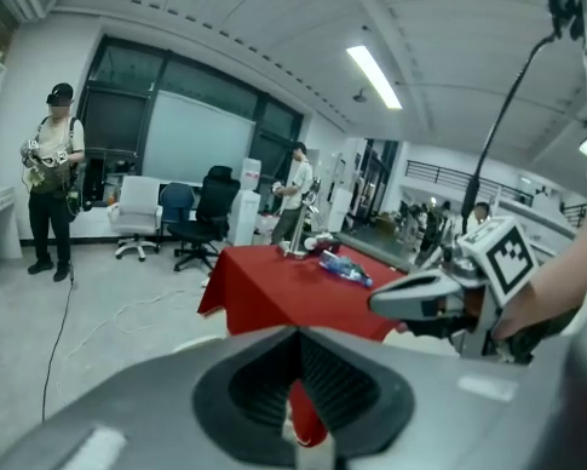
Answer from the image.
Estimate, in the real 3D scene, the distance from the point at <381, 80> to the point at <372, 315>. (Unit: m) The estimated distance from the point at <372, 315> to the point at <381, 80> is 2.32 meters.
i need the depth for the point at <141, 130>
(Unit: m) From the viewpoint of this photo, the point at <141, 130> is 1.73 meters away.
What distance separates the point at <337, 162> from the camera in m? The distance between the camera and the point at <337, 162> comes out to 3.56 meters.
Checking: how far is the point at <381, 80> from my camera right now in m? The camera depth at the point at <381, 80> is 1.54 meters.
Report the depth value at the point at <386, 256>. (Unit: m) The point at <386, 256> has a depth from the camera of 3.45 meters.
